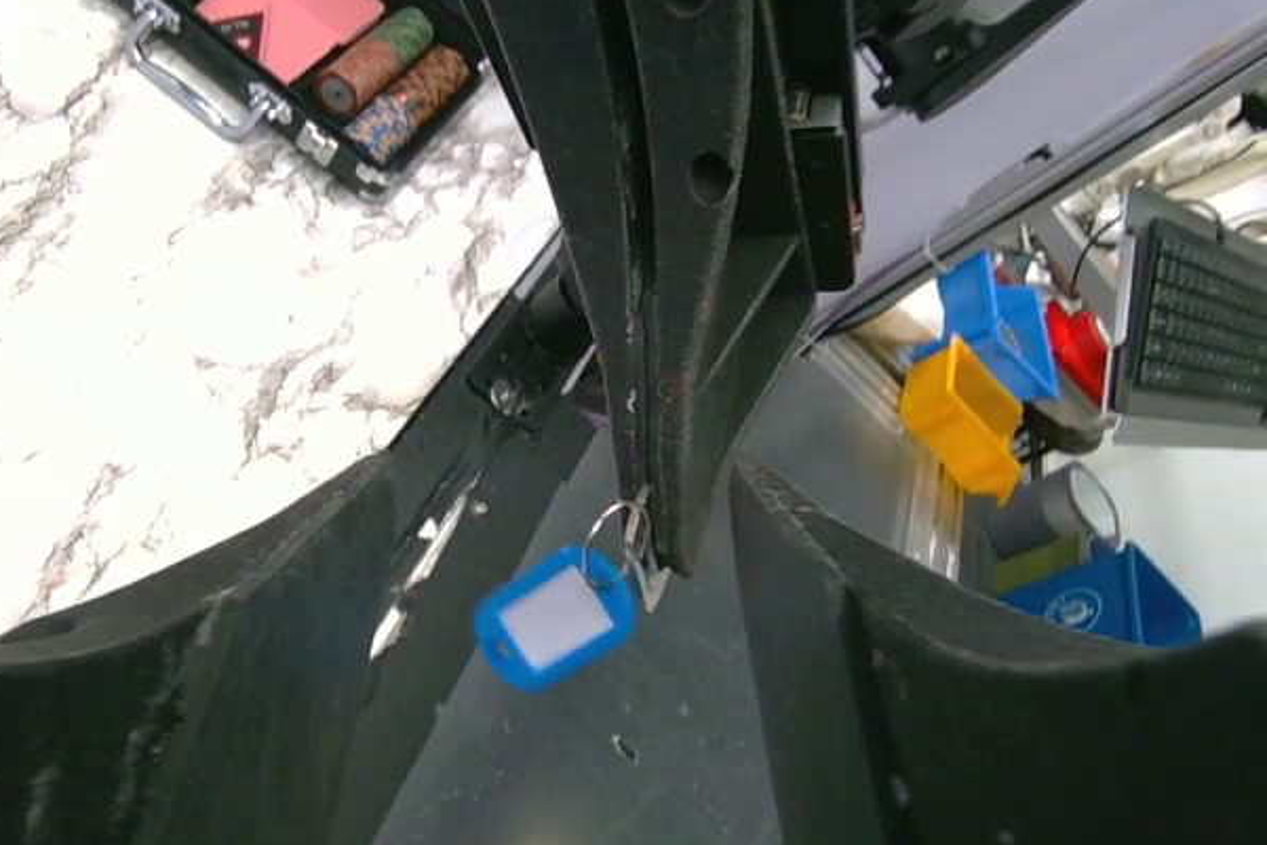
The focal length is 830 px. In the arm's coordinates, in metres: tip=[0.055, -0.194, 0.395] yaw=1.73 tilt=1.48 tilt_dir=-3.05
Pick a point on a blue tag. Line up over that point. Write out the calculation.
Blue tag: pixel (547, 624)
Going straight down, the gripper lands at: (130, 750)
Offset right in the image ≈ 0.013 m
Offset up in the image ≈ -0.019 m (measured in the arm's xy plane; from this camera angle, the point appears above the landing spot)
Image right, in the arm's axes = (cos(yaw), sin(yaw)) = (cos(1.73), sin(1.73)) = (-0.159, 0.987)
Image up, in the arm's axes = (-sin(yaw), cos(yaw)) = (-0.987, -0.159)
Move = offset right * image right + offset up * image up = 0.013 * (-0.159, 0.987) + (-0.019) * (-0.987, -0.159) = (0.017, 0.016) m
Target = tip + move = (0.055, -0.194) + (0.017, 0.016) = (0.072, -0.178) m
Distance to move = sqrt(0.017^2 + 0.016^2) = 0.023 m
Lined up to begin with (within 0.02 m)? 0.023 >= 0.02, so no
